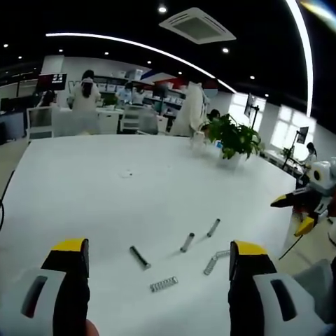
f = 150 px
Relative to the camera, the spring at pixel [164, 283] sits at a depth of 21.6cm.
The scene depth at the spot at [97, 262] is 22.1cm.
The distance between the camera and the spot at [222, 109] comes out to 579.1cm.
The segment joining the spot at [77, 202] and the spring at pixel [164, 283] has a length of 30.7cm.
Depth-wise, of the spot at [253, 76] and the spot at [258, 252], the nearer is the spot at [258, 252].
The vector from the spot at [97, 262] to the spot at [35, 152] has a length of 68.2cm.
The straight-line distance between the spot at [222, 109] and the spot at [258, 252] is 669.5cm.
